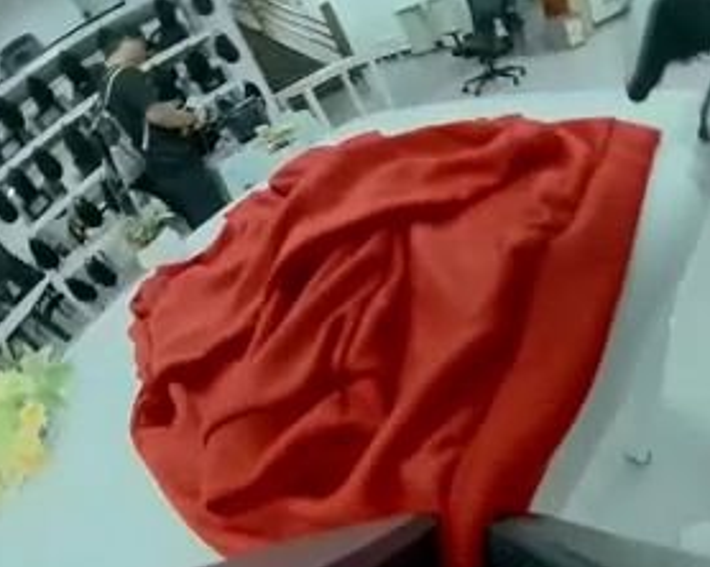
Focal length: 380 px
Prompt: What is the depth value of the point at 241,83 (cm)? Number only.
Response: 288.6

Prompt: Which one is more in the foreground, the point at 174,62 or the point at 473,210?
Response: point at 473,210

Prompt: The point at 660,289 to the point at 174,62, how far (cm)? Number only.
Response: 335.4

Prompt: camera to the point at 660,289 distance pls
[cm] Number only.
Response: 17.0

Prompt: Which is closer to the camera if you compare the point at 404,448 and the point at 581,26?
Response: point at 404,448

